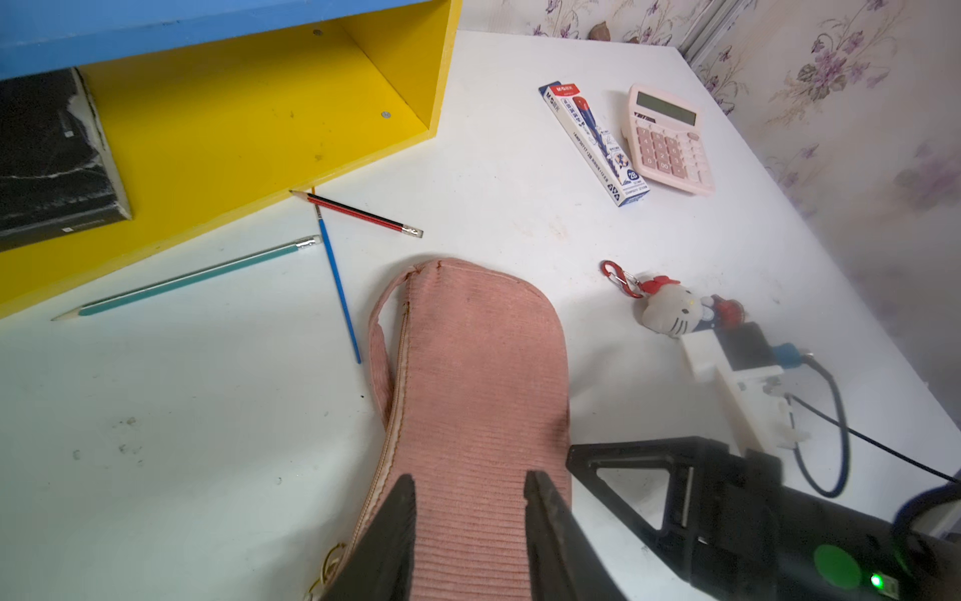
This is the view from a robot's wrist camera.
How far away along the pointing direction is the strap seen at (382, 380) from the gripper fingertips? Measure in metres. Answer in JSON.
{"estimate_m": 0.139}
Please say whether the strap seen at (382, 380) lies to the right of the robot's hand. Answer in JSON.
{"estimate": false}
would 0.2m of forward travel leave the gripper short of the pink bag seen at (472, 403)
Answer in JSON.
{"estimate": false}
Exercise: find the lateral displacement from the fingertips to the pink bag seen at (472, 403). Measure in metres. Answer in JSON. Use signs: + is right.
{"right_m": -0.002}
